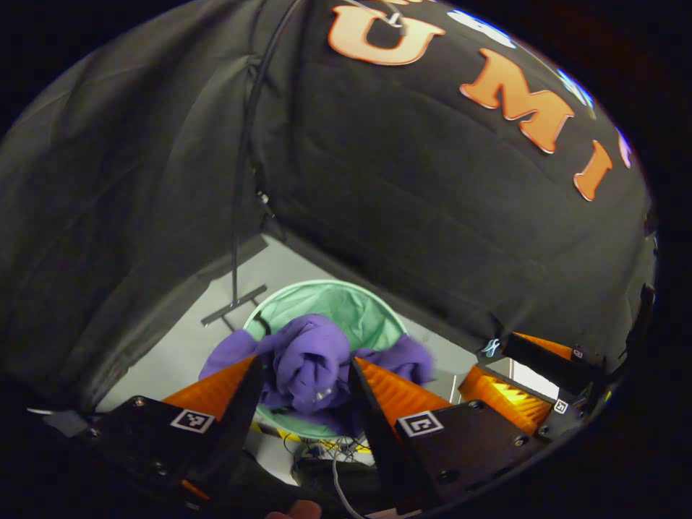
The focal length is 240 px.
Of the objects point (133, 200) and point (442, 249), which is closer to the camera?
point (133, 200)

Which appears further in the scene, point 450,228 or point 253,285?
point 253,285

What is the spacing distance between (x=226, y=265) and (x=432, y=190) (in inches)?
35.23

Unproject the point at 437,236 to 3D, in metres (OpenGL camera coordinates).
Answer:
(0.336, 0.097, -0.797)

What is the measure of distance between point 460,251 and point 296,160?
2.352 ft

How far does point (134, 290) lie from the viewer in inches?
19.42

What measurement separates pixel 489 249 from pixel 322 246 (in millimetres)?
731

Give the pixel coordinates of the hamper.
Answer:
(366, 314)

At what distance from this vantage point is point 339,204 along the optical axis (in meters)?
0.859

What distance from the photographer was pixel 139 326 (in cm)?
55.0

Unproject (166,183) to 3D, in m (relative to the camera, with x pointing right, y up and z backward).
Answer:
(-0.498, 0.253, -0.477)

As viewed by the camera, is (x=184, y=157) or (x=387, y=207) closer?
(x=184, y=157)

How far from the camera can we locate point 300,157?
2.465ft

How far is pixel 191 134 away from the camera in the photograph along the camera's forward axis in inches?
18.28

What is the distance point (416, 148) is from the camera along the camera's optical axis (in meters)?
0.590

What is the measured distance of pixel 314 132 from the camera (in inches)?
25.84

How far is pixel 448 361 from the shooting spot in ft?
3.565

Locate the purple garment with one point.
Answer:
[312, 364]

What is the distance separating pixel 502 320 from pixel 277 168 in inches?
51.12
